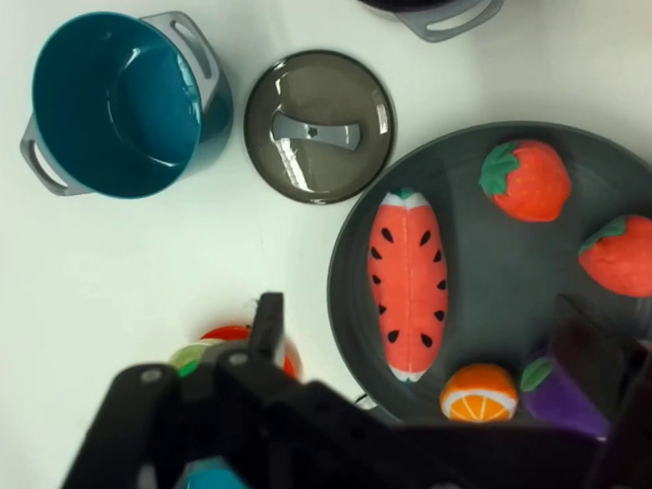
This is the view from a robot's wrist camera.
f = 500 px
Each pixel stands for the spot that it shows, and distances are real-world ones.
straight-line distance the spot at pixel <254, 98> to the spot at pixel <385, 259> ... 15.4 centimetres
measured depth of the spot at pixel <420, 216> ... 31.6 centimetres
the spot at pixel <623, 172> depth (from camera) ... 32.0 centimetres
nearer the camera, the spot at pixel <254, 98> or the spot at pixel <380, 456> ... The spot at pixel <380, 456>
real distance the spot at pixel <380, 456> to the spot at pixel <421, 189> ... 29.4 centimetres
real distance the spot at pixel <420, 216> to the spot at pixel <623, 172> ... 13.3 centimetres
